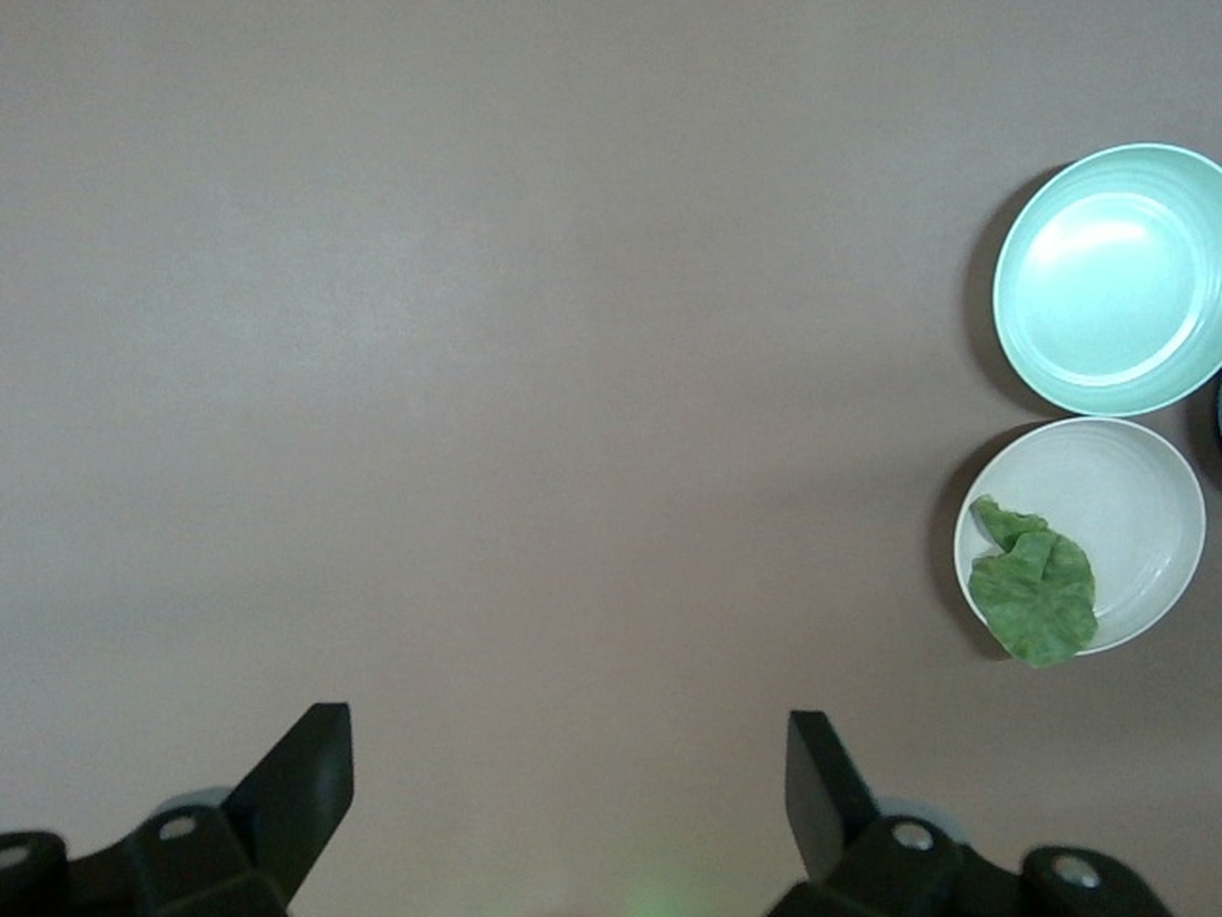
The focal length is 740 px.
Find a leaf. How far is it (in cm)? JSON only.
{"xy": [1033, 591], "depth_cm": 60.0}
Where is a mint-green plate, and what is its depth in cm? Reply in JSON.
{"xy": [1110, 266], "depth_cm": 56.1}
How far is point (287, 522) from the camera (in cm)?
61.4
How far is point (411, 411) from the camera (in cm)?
59.5
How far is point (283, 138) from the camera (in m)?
0.555
